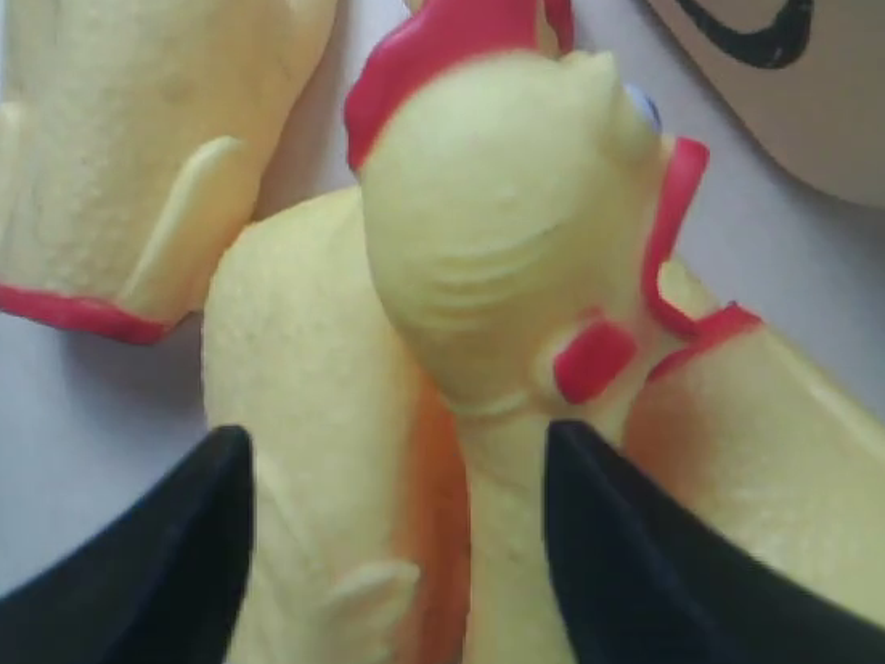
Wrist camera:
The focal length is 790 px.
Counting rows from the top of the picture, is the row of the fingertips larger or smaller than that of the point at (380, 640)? The row number is smaller for the fingertips.
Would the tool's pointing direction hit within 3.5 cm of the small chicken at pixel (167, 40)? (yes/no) no
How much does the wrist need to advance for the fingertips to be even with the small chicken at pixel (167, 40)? It's 10 cm.
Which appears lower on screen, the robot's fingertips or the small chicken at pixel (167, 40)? In the picture, the robot's fingertips appear lower than the small chicken at pixel (167, 40).
